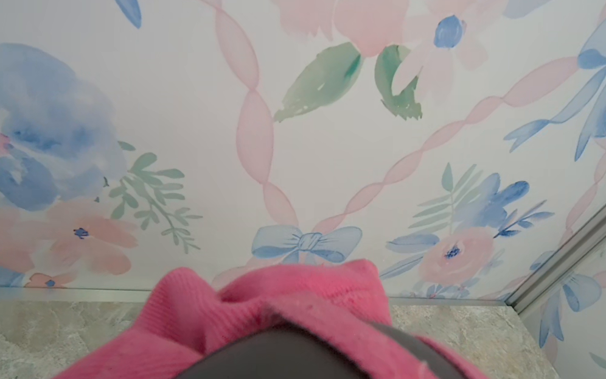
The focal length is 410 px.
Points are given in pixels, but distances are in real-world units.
Prompt: What's the straight distance from the spot at (151, 93) over to the spot at (105, 135)?
Response: I get 0.050 metres.

Prompt: How far from the spot at (149, 137) is the spot at (162, 145)?
Response: Around 0.012 metres.

Prompt: Which sits in front relative to the camera, the spot at (151, 93) or the spot at (541, 91)?
Response: The spot at (151, 93) sits closer.

Prompt: Please tell me the depth of the spot at (237, 55) as seen from the camera.
Response: Somewhere near 0.340 metres.

